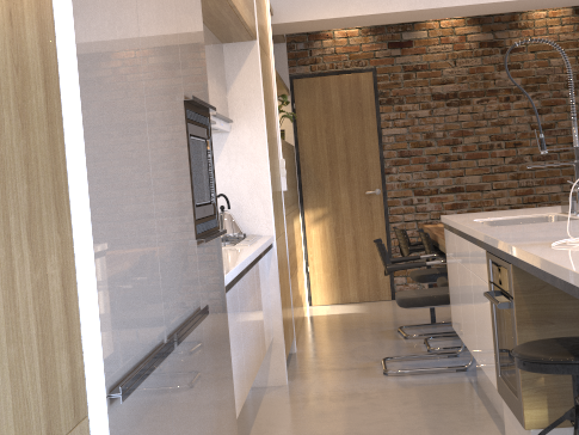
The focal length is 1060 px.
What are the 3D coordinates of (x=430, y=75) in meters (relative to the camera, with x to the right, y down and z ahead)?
(1.28, -1.29, 9.65)

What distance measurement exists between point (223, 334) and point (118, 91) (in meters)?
1.49

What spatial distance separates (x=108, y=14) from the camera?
2.06 metres

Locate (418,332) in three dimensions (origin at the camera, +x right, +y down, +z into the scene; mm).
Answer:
(928, 830, 7689)

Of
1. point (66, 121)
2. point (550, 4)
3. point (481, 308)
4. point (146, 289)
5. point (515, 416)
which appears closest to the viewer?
point (66, 121)

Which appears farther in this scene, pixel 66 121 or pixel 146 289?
pixel 146 289

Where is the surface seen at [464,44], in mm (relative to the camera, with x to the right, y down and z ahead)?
(1592, -1568, 9627)

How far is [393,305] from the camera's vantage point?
938cm

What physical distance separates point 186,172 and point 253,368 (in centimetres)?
207

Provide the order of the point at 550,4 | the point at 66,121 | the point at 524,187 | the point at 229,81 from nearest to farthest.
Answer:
the point at 66,121
the point at 229,81
the point at 550,4
the point at 524,187

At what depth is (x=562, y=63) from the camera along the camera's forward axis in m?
9.58

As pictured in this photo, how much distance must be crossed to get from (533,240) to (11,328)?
8.10ft

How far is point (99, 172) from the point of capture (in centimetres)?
188

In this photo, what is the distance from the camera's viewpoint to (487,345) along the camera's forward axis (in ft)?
14.3

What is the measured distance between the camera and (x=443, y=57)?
9636 mm

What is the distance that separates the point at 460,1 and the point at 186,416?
5877 mm

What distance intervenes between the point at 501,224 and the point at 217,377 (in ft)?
7.71

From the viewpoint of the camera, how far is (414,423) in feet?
16.3

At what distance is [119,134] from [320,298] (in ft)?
25.5

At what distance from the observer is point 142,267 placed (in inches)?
86.7

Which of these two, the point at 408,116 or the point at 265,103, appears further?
the point at 408,116

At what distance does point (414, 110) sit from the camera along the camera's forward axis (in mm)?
9673

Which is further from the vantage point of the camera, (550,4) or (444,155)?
(444,155)
